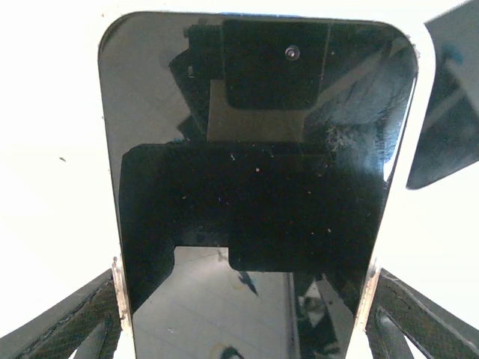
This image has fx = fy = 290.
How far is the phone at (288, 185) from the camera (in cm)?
7.9
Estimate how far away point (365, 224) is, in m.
0.081
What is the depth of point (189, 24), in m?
0.068
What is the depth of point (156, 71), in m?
0.073
